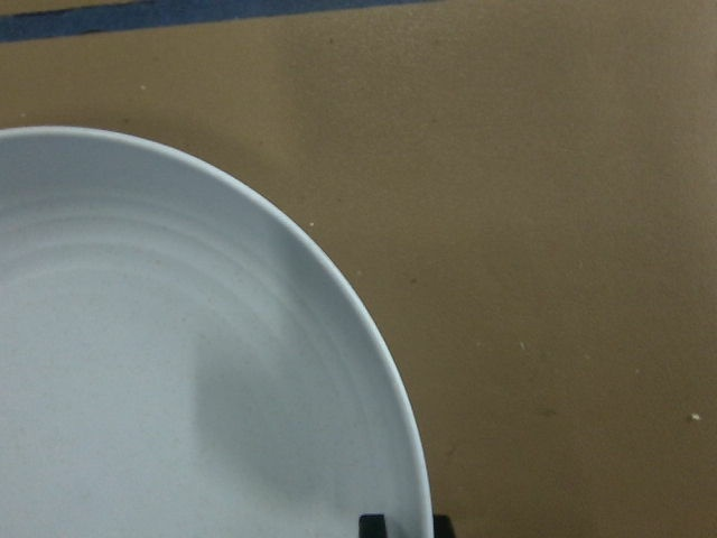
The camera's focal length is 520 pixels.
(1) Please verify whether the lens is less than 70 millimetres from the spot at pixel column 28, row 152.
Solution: No.
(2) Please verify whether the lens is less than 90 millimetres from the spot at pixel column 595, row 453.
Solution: No.
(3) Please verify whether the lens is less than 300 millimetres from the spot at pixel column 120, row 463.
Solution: Yes.
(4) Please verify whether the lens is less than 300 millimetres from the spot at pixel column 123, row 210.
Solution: Yes.
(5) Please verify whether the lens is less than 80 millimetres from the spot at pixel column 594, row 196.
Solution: No.
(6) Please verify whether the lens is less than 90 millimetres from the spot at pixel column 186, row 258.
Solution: No.
